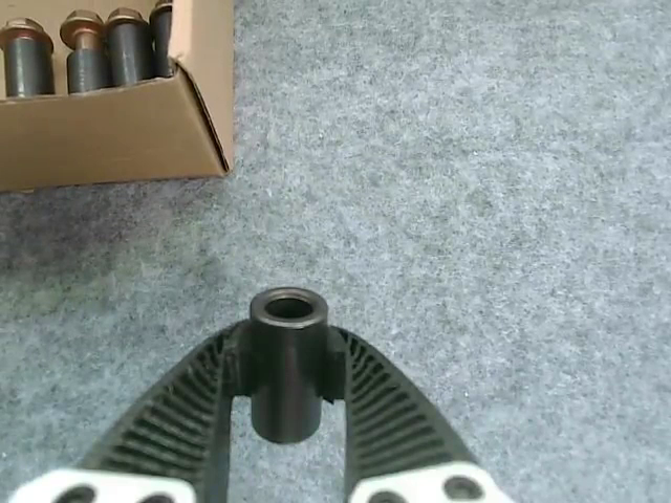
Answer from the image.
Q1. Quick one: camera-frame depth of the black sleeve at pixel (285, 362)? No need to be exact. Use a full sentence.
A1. By my estimate, the black sleeve at pixel (285, 362) is 11 cm from the camera.

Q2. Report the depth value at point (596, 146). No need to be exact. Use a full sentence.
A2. Looking through the camera, point (596, 146) is about 21 cm away.

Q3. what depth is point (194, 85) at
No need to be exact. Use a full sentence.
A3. In camera coordinates, point (194, 85) has a depth of 15 cm.

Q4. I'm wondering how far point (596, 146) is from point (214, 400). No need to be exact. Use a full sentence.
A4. The actual distance between point (214, 400) and point (596, 146) is close to 19 cm.

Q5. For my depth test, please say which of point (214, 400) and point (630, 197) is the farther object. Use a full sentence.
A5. Comparing how far point (214, 400) and point (630, 197) are from the camera, the farther is point (630, 197).

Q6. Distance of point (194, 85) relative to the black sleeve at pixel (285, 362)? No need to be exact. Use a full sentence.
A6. Taking depth into account, the black sleeve at pixel (285, 362) and point (194, 85) are 9 cm apart.

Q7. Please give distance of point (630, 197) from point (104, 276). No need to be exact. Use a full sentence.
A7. The distance of point (630, 197) from point (104, 276) is about 22 cm.

